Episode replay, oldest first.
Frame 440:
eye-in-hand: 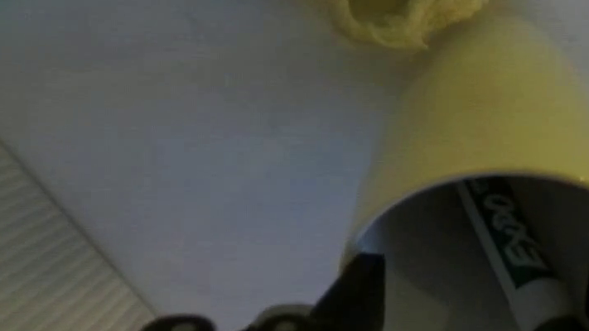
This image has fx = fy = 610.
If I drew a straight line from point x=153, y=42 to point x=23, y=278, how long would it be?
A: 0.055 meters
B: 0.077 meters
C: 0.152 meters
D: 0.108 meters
D: 0.108 meters
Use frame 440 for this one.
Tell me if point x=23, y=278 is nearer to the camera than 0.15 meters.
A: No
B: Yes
A: No
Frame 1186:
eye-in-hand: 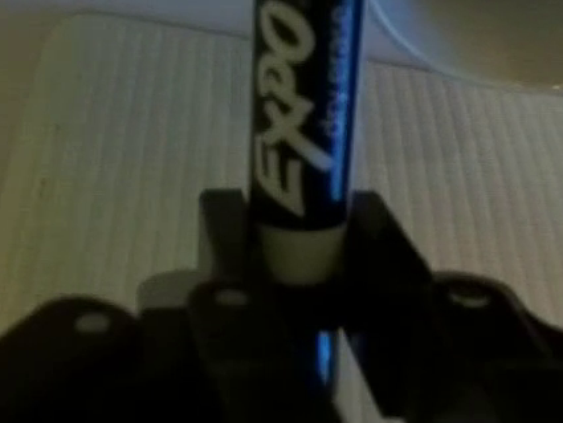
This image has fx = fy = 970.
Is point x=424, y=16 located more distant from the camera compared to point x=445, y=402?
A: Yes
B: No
A: Yes
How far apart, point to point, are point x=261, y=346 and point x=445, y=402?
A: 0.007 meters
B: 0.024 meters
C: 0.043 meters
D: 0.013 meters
B: 0.024 meters
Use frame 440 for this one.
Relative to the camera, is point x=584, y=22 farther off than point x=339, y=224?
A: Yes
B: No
B: No
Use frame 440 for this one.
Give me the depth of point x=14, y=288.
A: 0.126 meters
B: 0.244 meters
B: 0.244 meters
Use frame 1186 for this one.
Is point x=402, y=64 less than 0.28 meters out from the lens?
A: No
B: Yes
A: No
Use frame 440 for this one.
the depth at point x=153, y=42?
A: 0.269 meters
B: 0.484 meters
A: 0.269 meters
